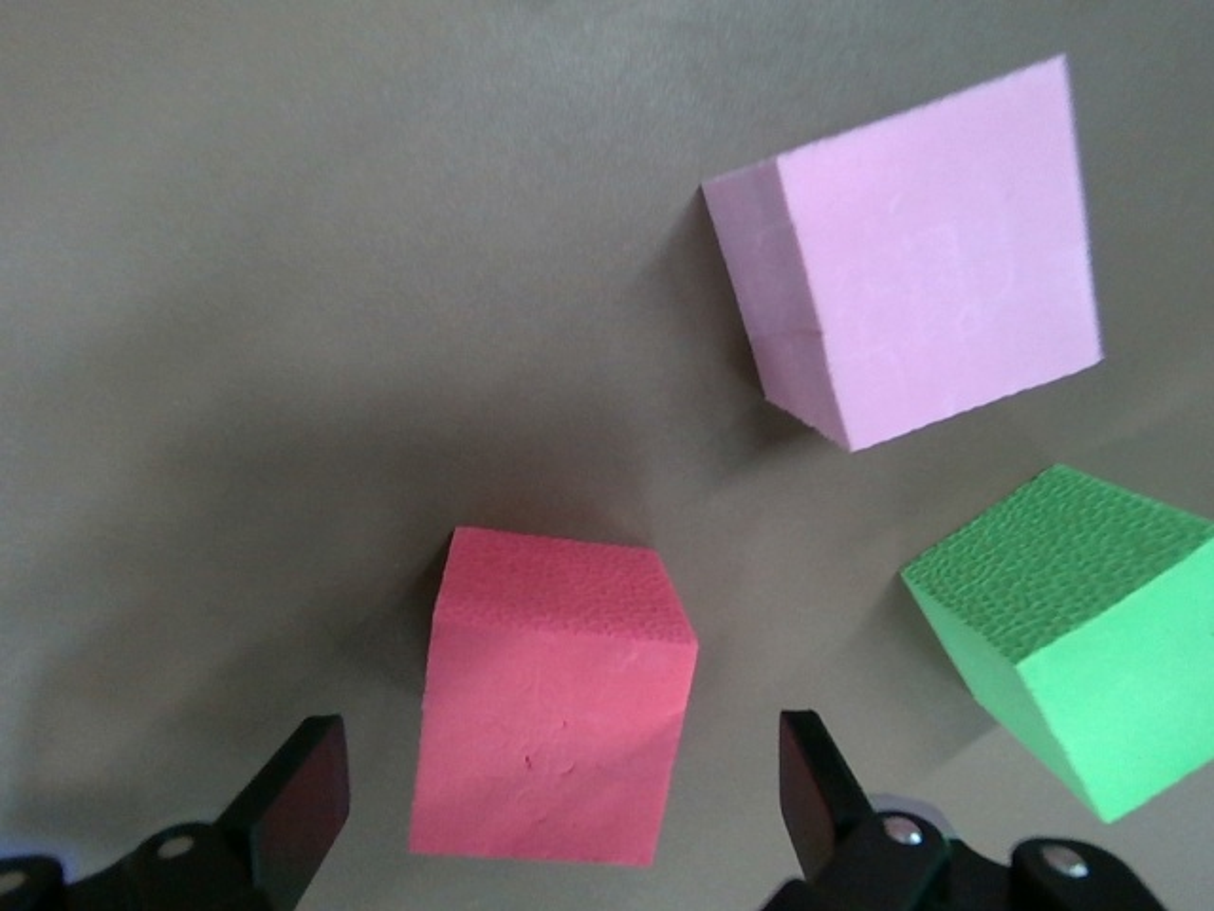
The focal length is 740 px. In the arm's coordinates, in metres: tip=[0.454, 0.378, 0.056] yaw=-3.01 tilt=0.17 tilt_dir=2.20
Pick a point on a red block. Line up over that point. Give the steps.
Red block: at (549, 693)
Where the gripper would land: (563, 725)
Gap right in the picture ≈ -0.003 m
Gap up in the picture ≈ 0.009 m
Picture right, in the arm's axes = (cos(yaw), sin(yaw)) = (cos(-3.01), sin(-3.01)) = (-0.991, -0.131)
Picture up, in the arm's axes = (-sin(yaw), cos(yaw)) = (0.131, -0.991)
Move = gap right × picture right + gap up × picture up = -0.003 × (-0.991, -0.131) + 0.009 × (0.131, -0.991) = (0.004, -0.009) m
Target = tip + move = (0.454, 0.378) + (0.004, -0.009) = (0.458, 0.369) m
Distance to move = √(0.004² + (-0.009)²) = 0.010 m
Lined up to begin with (within 0.02 m)? 0.010 < 0.02, so yes
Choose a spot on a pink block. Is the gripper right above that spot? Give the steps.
Pink block: at (909, 247)
Where the gripper would land: (563, 725)
Gap right in the picture ≈ 0.073 m
Gap up in the picture ≈ 0.101 m
Picture right, in the arm's axes = (cos(yaw), sin(yaw)) = (cos(-3.01), sin(-3.01)) = (-0.991, -0.131)
Picture up, in the arm's axes = (-sin(yaw), cos(yaw)) = (0.131, -0.991)
Move = gap right × picture right + gap up × picture up = 0.073 × (-0.991, -0.131) + 0.101 × (0.131, -0.991) = (-0.059, -0.110) m
Target = tip + move = (0.454, 0.378) + (-0.059, -0.110) = (0.395, 0.268) m
Distance to move = √((-0.059)² + (-0.110)²) = 0.125 m
Lined up (within 0.02 m)? 0.125 ≥ 0.02, so no
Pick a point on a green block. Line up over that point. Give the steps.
Green block: at (1082, 636)
Where the gripper would land: (563, 725)
Gap right in the picture ≈ 0.125 m
Gap up in the picture ≈ 0.011 m
Picture right, in the arm's axes = (cos(yaw), sin(yaw)) = (cos(-3.01), sin(-3.01)) = (-0.991, -0.131)
Picture up, in the arm's axes = (-sin(yaw), cos(yaw)) = (0.131, -0.991)
Move = gap right × picture right + gap up × picture up = 0.125 × (-0.991, -0.131) + 0.011 × (0.131, -0.991) = (-0.122, -0.027) m
Target = tip + move = (0.454, 0.378) + (-0.122, -0.027) = (0.332, 0.351) m
Distance to move = √((-0.122)² + (-0.027)²) = 0.125 m
Lined up to begin with (within 0.02 m)? 0.125 ≥ 0.02, so no
